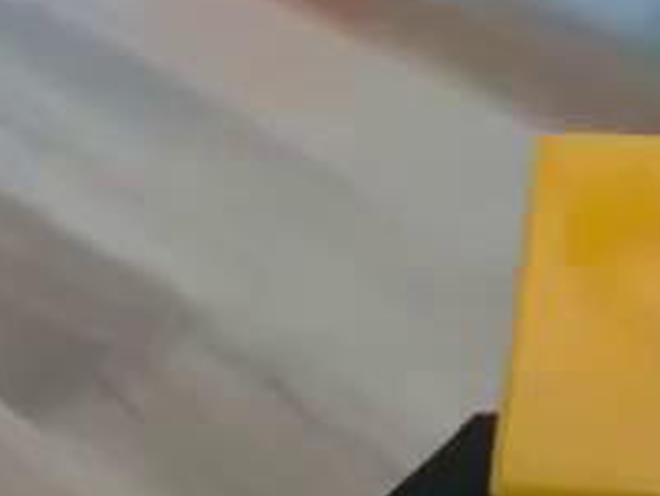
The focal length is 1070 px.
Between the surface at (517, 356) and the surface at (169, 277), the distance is 6 inches.
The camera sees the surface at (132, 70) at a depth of 11 inches.
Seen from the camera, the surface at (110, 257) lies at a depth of 9 inches.
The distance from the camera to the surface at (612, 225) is 4 inches.
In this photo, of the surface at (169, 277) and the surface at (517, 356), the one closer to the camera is the surface at (517, 356).
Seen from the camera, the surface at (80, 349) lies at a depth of 8 inches.
